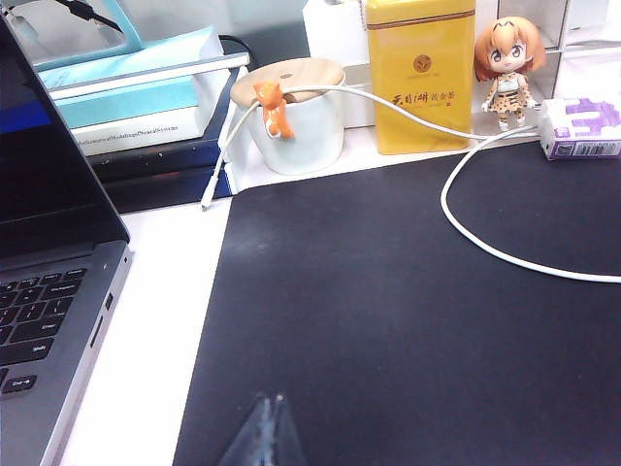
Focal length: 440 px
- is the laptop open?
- yes, its screen is up and some of the keyboard is showing.
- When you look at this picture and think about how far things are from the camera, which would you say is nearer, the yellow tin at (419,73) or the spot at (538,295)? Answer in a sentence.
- Comparing the yellow tin at (419,73) with the spot at (538,295), the nearer to the camera is the spot at (538,295).
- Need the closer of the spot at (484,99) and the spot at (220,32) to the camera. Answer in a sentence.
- Looking at the spot at (484,99) and the spot at (220,32), what sits nearer the lens is the spot at (484,99).
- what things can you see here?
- there's a laptop, a dark desk mat, some books, a white cup with a wooden lid, a yellow tin, a small figurine, a purple and white box and a white cable.
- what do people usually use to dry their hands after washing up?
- a towel
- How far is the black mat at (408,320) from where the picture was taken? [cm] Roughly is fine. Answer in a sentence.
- The camera depth at the black mat at (408,320) is 26 centimeters.
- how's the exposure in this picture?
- bright, with washed-out whites
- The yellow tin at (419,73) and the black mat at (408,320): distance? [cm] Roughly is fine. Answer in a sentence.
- distance from the yellow tin at (419,73) to the black mat at (408,320) is roughly 22 centimeters
